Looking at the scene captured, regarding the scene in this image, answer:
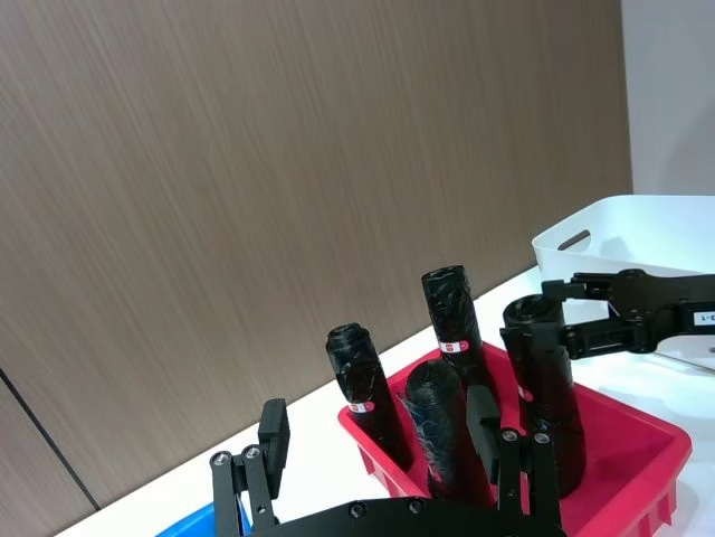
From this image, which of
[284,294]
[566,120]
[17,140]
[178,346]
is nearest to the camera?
[17,140]

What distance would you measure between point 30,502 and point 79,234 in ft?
1.018

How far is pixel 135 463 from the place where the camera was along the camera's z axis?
0.536 meters

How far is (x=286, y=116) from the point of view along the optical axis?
537mm

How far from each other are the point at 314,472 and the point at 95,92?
466 millimetres

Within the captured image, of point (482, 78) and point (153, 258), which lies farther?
point (482, 78)

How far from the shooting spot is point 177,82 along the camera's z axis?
1.570 feet

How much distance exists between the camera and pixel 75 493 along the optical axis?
1.679 ft

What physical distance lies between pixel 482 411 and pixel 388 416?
0.264 m

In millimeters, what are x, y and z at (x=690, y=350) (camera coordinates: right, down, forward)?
(338, 90, 444)

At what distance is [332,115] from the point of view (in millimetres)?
563

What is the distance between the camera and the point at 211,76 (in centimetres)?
49.2

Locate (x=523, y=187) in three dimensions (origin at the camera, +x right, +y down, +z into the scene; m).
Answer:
(0.272, -0.124, 0.730)

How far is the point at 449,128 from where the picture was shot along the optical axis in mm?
643

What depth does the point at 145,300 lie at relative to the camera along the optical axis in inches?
19.96

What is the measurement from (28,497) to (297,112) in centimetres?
53.9

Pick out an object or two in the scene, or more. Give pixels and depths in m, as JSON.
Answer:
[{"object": "black bottles", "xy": [447, 335], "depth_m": 0.448}]

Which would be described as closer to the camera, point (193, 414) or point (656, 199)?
point (193, 414)
